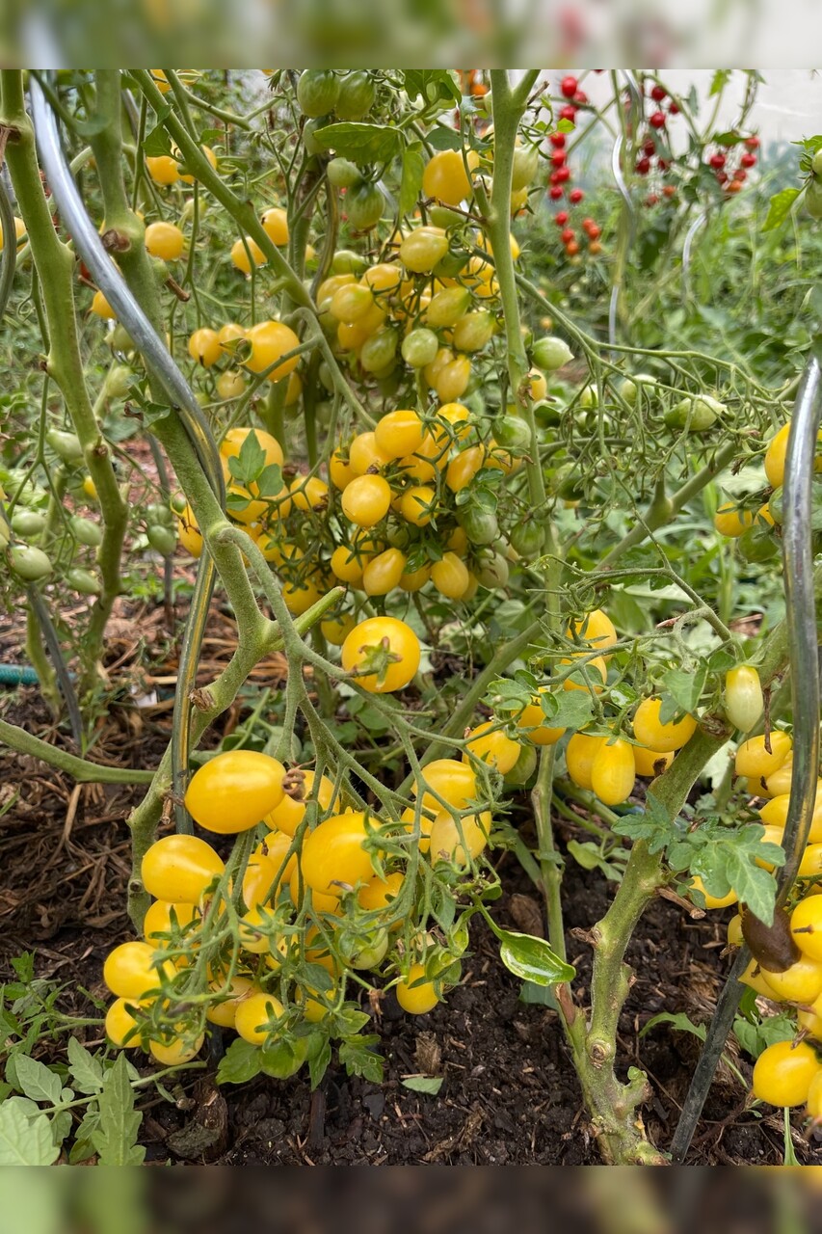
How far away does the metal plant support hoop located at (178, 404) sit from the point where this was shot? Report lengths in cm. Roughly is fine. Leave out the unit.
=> 44
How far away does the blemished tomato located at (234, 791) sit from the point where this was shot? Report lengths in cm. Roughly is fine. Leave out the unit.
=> 42
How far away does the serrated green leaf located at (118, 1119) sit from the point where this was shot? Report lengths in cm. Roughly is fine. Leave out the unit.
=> 44
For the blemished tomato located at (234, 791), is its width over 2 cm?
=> Yes
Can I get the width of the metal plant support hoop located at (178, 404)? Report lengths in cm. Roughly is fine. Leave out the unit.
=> 1
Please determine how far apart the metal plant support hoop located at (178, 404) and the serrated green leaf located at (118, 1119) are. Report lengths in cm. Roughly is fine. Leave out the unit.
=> 30
